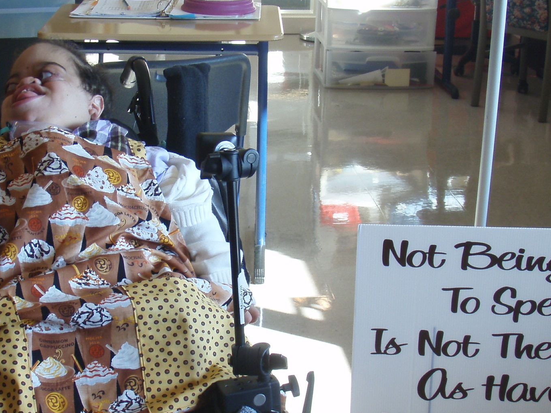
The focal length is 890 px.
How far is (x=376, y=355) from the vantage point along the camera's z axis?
1318 millimetres

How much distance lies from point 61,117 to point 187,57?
139cm

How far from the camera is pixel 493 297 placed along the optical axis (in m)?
1.31

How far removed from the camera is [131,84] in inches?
89.1

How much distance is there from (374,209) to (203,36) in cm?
111

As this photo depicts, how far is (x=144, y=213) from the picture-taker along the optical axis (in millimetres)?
1557

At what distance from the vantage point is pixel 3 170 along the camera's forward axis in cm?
159

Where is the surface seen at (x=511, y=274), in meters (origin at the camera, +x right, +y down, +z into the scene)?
(0.33, 0.10, 1.30)

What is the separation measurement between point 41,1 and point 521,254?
2956 millimetres

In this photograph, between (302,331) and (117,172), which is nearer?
(117,172)

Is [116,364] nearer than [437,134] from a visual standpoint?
Yes

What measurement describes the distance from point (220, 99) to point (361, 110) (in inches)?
90.1

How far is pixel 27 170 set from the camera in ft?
5.15

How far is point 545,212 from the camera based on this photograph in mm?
3391

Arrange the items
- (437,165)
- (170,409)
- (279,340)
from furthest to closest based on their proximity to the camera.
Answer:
(437,165)
(279,340)
(170,409)

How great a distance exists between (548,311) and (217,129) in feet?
4.90

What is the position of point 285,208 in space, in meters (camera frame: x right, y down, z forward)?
(0.04, 0.01, 3.43)

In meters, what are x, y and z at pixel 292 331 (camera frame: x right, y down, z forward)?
(0.05, 0.35, 2.53)

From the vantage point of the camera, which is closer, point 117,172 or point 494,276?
point 494,276

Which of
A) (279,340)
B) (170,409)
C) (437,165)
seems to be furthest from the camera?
(437,165)

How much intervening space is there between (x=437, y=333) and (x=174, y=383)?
39 cm

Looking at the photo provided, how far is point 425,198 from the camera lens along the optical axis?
11.7ft

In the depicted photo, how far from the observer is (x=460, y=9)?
589 centimetres
